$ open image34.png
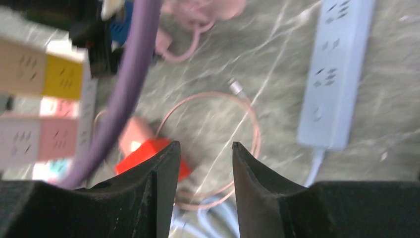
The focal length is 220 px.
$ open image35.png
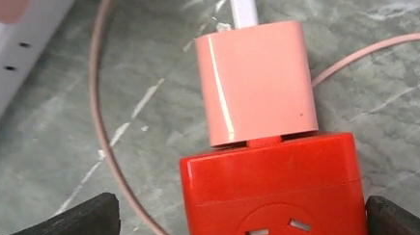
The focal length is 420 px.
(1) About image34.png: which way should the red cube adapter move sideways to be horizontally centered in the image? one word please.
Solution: Right
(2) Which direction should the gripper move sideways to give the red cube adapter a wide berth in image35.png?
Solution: Left
